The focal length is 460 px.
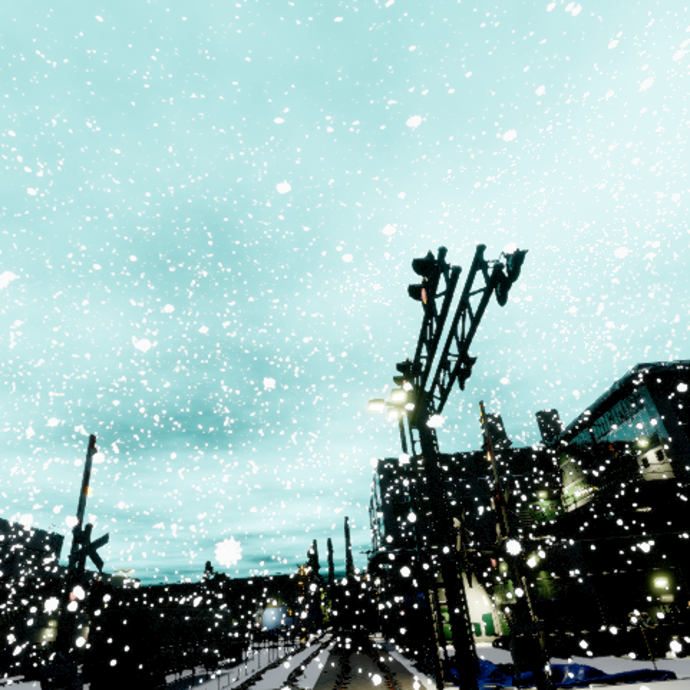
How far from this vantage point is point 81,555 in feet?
38.5

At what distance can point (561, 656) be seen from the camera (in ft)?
71.8

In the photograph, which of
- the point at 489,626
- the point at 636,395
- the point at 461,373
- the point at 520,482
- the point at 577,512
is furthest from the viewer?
the point at 520,482

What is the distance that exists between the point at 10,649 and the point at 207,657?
25.5 metres

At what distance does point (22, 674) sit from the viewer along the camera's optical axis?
41350 millimetres

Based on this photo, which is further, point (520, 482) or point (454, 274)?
point (520, 482)

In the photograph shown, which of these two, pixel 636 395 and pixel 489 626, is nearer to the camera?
pixel 636 395

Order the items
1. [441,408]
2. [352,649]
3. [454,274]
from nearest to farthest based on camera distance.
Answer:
[454,274]
[441,408]
[352,649]

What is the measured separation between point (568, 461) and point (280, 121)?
41.9 meters

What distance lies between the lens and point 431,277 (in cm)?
871

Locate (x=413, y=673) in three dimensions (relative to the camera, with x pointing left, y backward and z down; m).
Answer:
(-3.25, -21.14, 15.54)

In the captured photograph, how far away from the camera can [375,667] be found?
75.9 ft

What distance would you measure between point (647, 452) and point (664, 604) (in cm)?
937

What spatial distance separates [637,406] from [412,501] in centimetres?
2127

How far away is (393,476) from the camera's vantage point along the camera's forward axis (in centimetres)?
4188

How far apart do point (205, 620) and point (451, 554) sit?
2320 cm

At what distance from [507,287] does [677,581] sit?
77.2 ft

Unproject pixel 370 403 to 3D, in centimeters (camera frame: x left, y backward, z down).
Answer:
(-104, -1825, 243)

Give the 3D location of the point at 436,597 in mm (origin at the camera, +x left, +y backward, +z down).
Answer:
(-2595, -12740, 7174)

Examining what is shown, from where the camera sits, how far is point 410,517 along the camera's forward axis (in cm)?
446

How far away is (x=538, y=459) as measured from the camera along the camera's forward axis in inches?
1671

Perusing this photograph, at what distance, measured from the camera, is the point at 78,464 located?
6705 mm

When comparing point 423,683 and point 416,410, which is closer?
point 416,410
